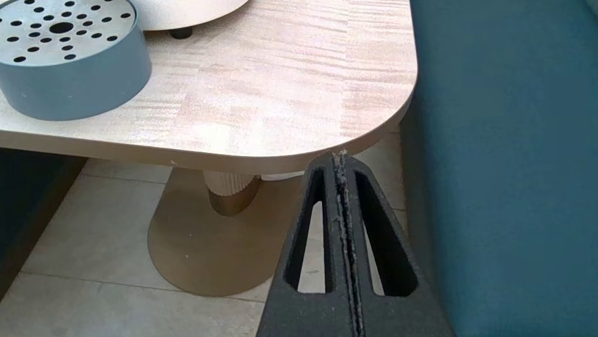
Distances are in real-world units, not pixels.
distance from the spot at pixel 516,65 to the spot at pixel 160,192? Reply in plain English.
The vector from the spot at pixel 516,65 to the spot at pixel 160,192 has a length of 94.2 cm.
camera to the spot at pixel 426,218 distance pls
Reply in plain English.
The depth of the spot at pixel 426,218 is 72.0 cm.
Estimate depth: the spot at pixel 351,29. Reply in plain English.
Seen from the camera, the spot at pixel 351,29 lies at a depth of 41.9 cm.
